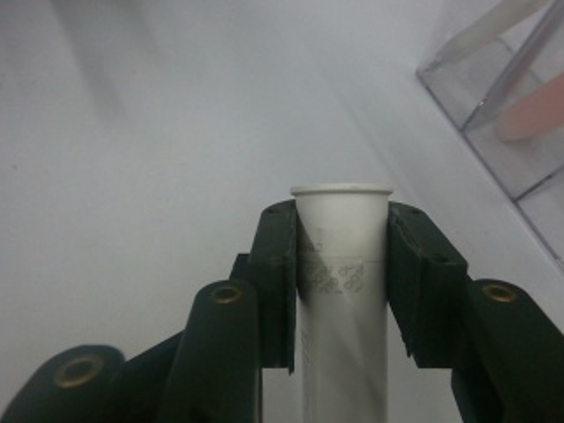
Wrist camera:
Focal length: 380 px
For the surface at column 85, row 261 versus the white tube at pixel column 341, row 291, the deeper object is the surface at column 85, row 261.
Measured from the camera, the closer of the surface at column 485, row 20 and the surface at column 311, row 312 is the surface at column 311, row 312.
From the viewpoint of this photo, the surface at column 448, row 224 is 16.7cm away.
